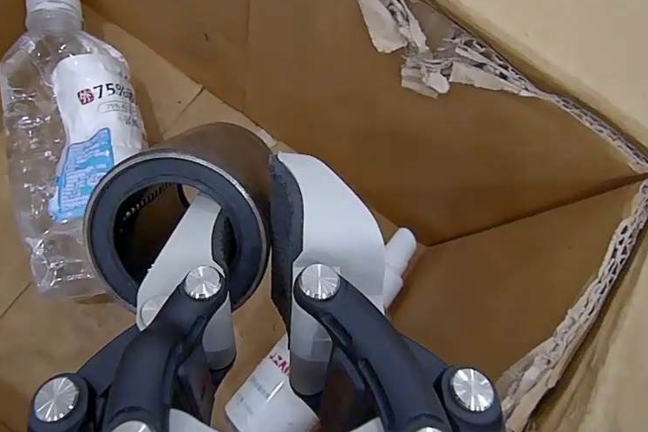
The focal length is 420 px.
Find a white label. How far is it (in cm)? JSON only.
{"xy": [265, 410], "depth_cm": 19.6}
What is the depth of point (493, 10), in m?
0.117
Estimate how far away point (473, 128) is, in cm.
14.6
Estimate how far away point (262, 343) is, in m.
0.237
